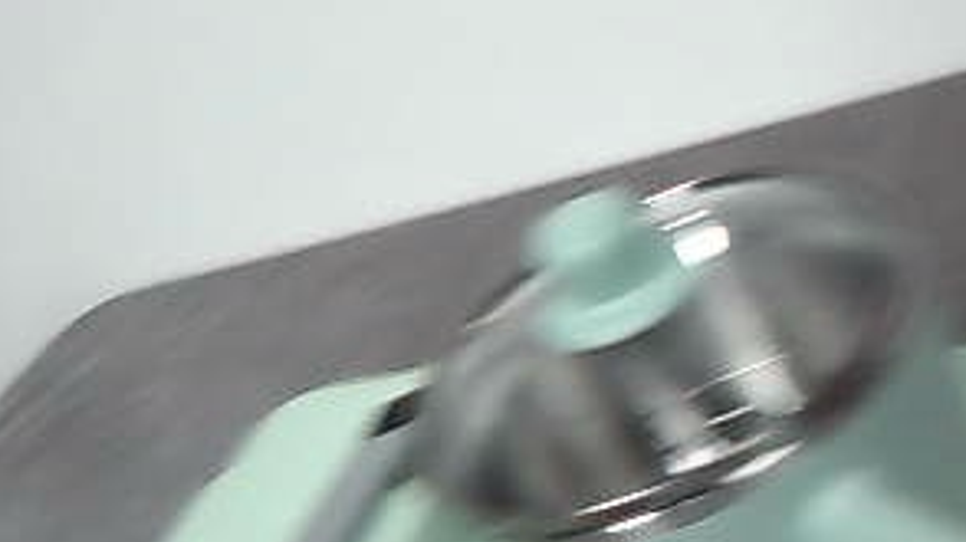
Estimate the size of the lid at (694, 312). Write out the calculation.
Real size ≈ 14.6 cm
Edge pixels: (453, 497), (855, 191)
Size in pixels = √((855 - 453)² + (497 - 191)²) = 505 px
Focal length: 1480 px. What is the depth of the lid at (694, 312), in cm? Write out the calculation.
Depth = focal length × real size / size in pixels = 1480 × 14.6 / 505 = 42.8 cm
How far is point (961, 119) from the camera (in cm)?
74.5
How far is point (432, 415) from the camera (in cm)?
43.4
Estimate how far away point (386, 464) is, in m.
0.480
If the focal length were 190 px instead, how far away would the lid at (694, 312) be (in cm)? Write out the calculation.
Depth = focal length × real size / size in pixels = 190 × 14.6 / 505 = 5.5 cm
